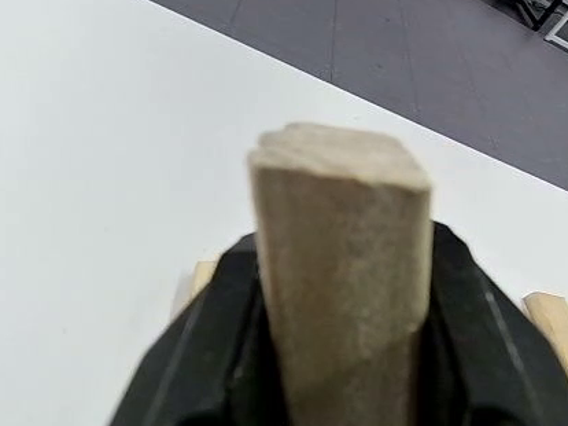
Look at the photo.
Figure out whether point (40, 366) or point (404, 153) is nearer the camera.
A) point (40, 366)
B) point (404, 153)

B) point (404, 153)

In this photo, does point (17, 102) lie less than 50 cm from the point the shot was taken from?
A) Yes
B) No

A) Yes

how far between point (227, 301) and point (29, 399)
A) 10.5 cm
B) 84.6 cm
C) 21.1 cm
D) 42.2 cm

C) 21.1 cm

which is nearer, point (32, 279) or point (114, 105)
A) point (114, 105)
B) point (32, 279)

B) point (32, 279)

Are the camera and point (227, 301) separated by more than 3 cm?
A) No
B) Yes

B) Yes

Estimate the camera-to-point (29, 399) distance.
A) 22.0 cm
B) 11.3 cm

A) 22.0 cm

